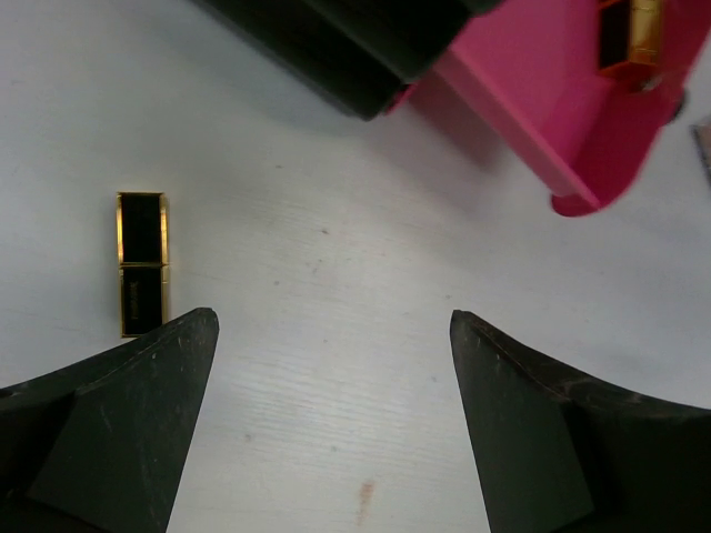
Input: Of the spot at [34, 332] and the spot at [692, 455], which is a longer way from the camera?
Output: The spot at [34, 332] is the farther one.
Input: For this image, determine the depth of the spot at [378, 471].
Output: Somewhere near 283 millimetres.
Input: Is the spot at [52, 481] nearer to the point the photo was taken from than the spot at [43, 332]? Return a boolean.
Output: true
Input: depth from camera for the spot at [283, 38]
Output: Estimated at 225 millimetres.
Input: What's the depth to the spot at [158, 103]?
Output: Looks like 242 millimetres.
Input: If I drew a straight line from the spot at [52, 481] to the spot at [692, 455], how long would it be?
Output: Roughly 89 millimetres in a straight line.
